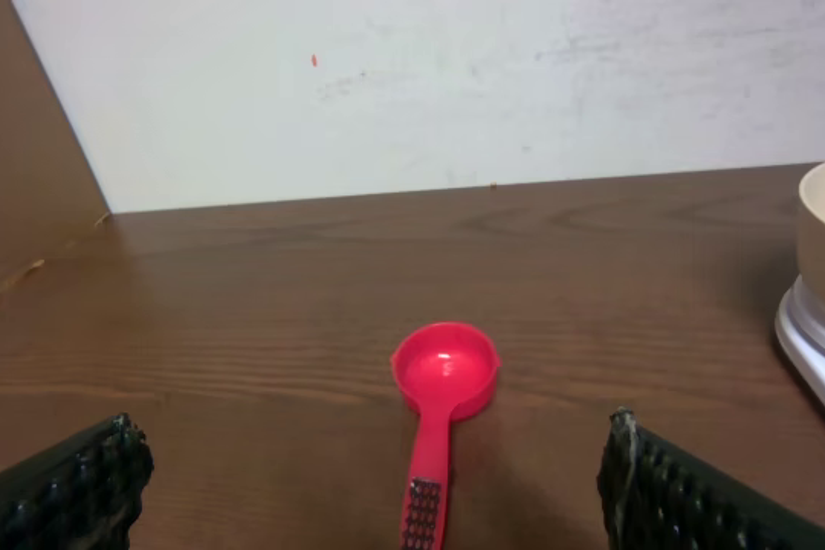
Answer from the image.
### Which way should the scale seen at column 821, row 341 slide to get closer to the centre of the photo, right or left?
Left.

### If the scale seen at column 821, row 341 were pushed a little toward the left edge of the frame, would it get farther from the centre?
No.

